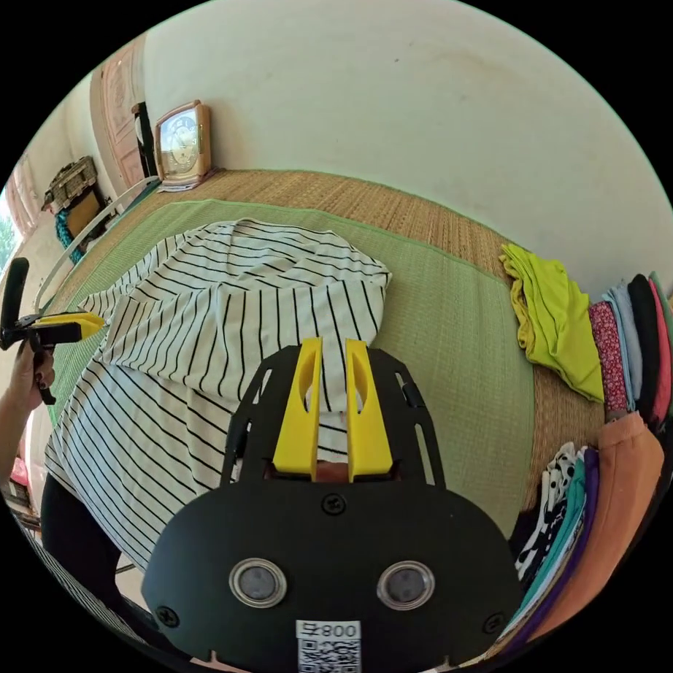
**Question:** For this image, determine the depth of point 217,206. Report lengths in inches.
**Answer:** 17.2 in.

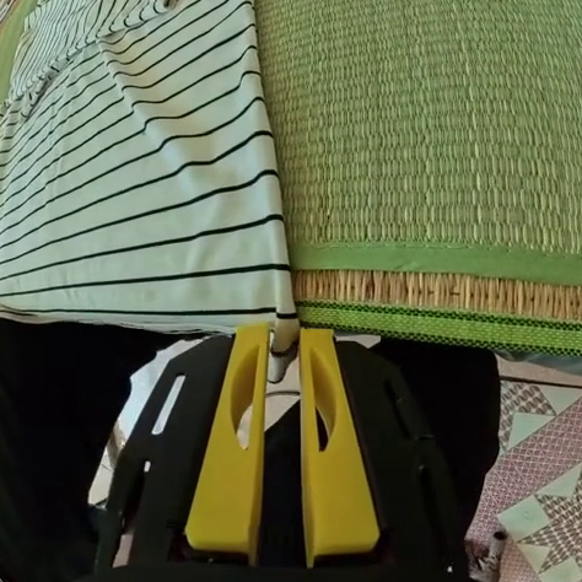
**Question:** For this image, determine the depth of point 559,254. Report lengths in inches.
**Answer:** 4.6 in.

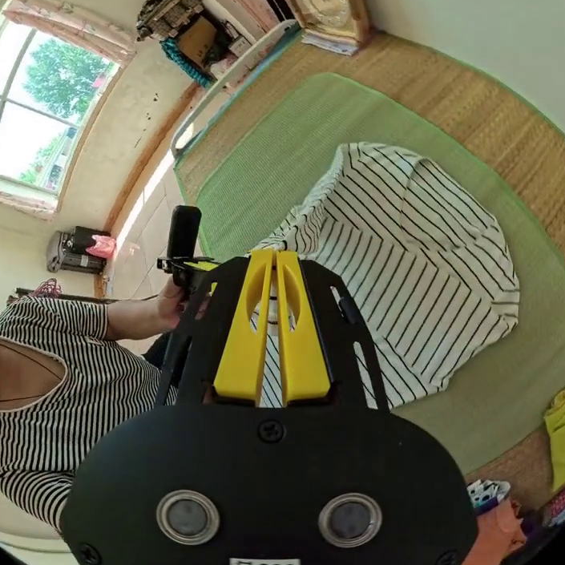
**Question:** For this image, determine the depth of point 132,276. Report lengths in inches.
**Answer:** 90.8 in.

